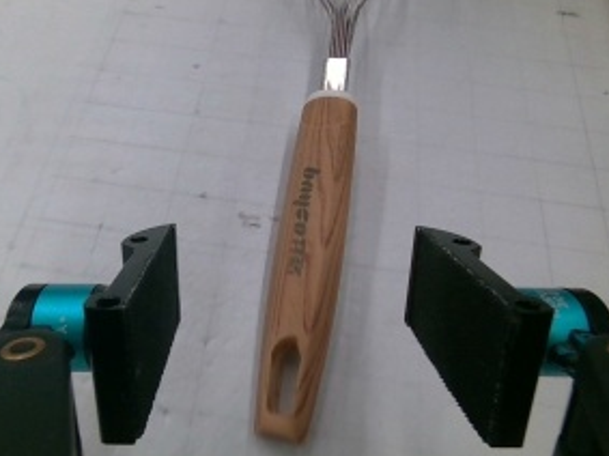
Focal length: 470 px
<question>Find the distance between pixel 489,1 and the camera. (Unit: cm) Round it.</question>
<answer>Pixel 489,1 lies at roughly 25 cm from the camera.</answer>
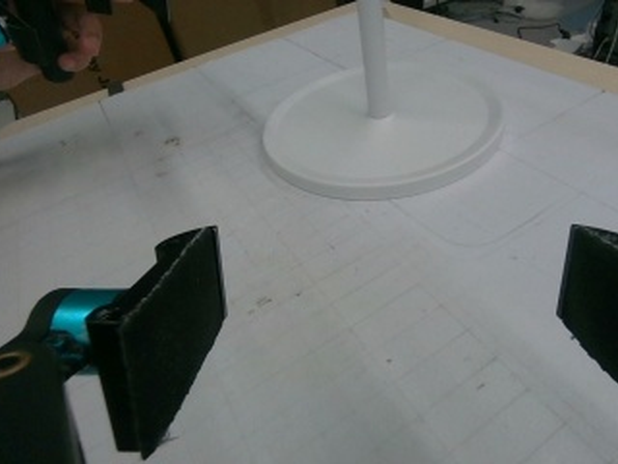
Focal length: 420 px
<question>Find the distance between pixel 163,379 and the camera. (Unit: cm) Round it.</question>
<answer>Pixel 163,379 lies at roughly 8 cm from the camera.</answer>
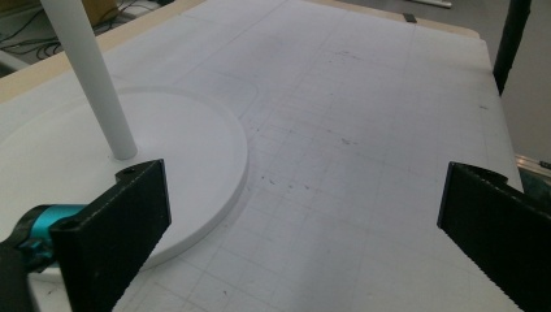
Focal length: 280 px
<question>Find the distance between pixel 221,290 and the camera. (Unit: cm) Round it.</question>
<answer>Pixel 221,290 lies at roughly 18 cm from the camera.</answer>
